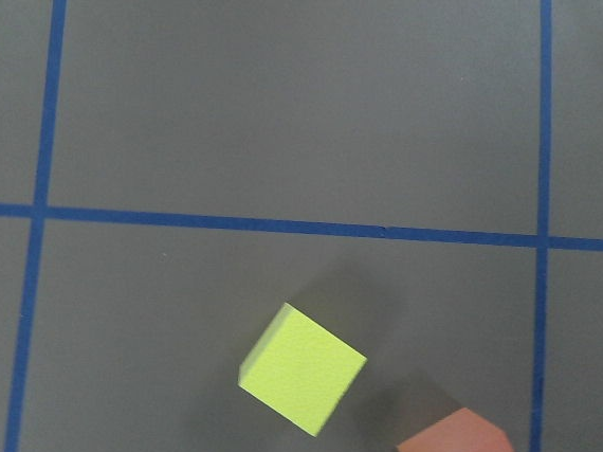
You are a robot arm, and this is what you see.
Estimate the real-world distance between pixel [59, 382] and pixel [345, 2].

I get 14.2 inches.

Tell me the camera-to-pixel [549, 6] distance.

About 16.4 inches from the camera.

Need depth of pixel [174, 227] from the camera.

I'd say 14.3 inches.

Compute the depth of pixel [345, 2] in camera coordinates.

About 15.5 inches.

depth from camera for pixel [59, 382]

13.7 inches, roughly.

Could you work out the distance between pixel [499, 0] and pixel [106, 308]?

Close to 15.7 inches.

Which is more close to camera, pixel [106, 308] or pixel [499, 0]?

Going with pixel [106, 308].

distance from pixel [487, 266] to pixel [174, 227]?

Close to 9.8 inches.

